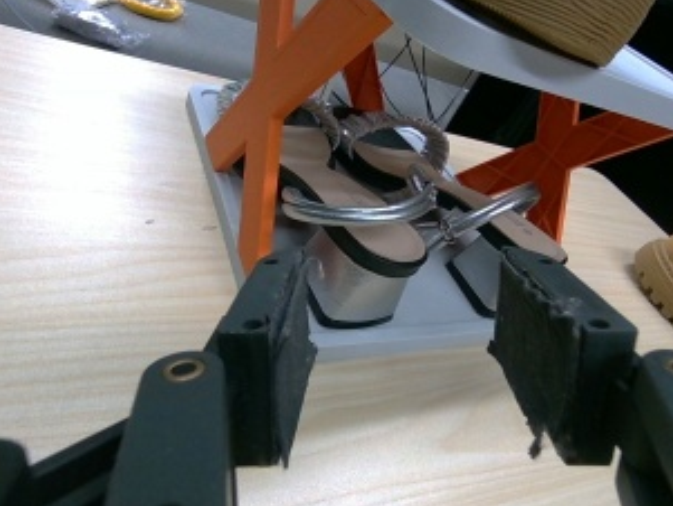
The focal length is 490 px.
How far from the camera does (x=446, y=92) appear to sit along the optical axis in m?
1.798

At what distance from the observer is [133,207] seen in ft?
0.920

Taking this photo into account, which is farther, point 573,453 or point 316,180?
point 316,180

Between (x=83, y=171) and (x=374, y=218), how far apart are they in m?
0.183

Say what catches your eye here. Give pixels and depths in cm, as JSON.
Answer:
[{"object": "sandals", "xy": [372, 222], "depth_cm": 20.7}]

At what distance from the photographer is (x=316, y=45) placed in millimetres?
203

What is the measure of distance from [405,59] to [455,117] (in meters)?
0.310

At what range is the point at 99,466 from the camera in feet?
0.215

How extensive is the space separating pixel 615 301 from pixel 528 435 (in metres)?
0.223

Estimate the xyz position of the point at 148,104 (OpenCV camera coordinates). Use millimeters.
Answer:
(-138, -109, 363)

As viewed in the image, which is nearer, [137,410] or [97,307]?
[137,410]

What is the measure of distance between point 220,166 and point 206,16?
223.8 cm

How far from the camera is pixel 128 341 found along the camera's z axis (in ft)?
0.718

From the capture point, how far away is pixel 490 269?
1.010 ft

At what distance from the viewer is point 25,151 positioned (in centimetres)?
28.0

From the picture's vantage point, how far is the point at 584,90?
17.3 centimetres

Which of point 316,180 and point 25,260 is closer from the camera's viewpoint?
point 25,260

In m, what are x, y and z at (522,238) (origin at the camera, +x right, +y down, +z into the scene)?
(0.117, -0.009, 0.300)
